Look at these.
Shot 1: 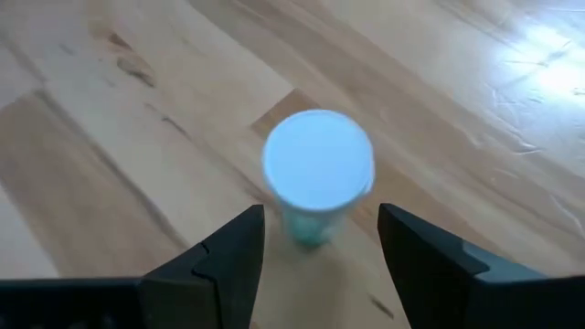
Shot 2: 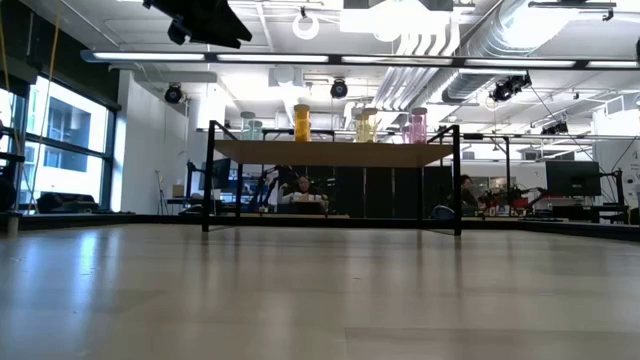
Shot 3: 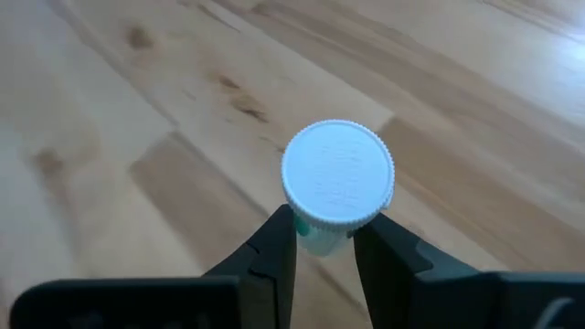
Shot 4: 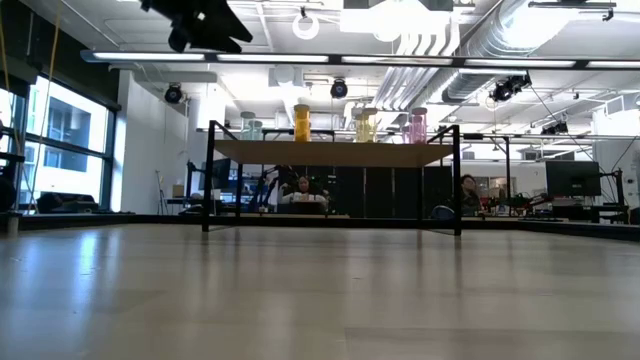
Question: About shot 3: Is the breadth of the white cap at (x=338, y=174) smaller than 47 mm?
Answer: yes

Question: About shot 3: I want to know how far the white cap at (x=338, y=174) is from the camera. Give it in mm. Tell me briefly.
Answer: The camera is separated from the white cap at (x=338, y=174) by 71 mm.

